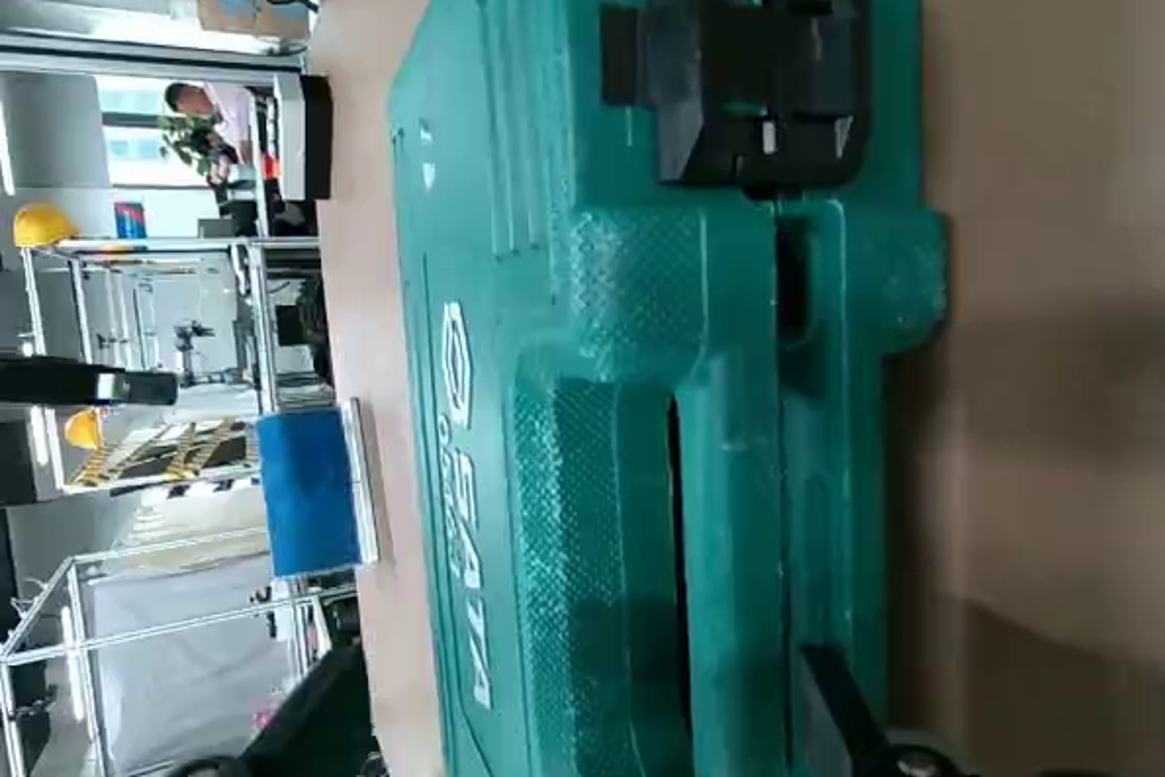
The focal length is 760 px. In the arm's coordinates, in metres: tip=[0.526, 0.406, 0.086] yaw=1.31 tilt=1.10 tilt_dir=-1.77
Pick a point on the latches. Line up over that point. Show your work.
Latches: pixel (756, 47)
Spot straight below the gripper: (898, 568)
Offset right in the image ≈ 0.011 m (as if seen from straight overhead; perspective puts the point's pixel left of the landing spot)
Offset up in the image ≈ 0.119 m
Image right, in the arm's axes = (cos(yaw), sin(yaw)) = (cos(1.31), sin(1.31)) = (0.258, 0.966)
Image up, in the arm's axes = (-sin(yaw), cos(yaw)) = (-0.966, 0.258)
Move = offset right * image right + offset up * image up = 0.011 * (0.258, 0.966) + 0.119 * (-0.966, 0.258) = (-0.112, 0.041) m
Goal = tip + move = (0.526, 0.406) + (-0.112, 0.041) = (0.414, 0.447) m
Distance to move = sqrt((-0.112)^2 + 0.041^2) = 0.119 m
Lined up already (within 0.02 m)? 0.119 >= 0.02, so no
